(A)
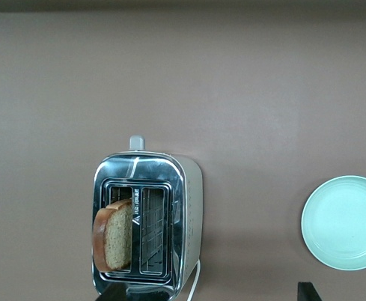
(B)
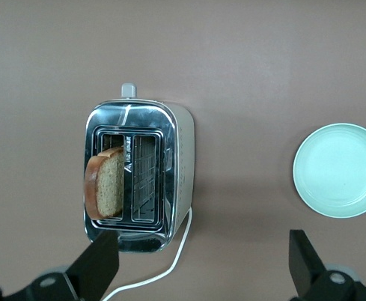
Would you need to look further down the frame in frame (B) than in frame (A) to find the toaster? No.
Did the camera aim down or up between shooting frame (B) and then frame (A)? Up.
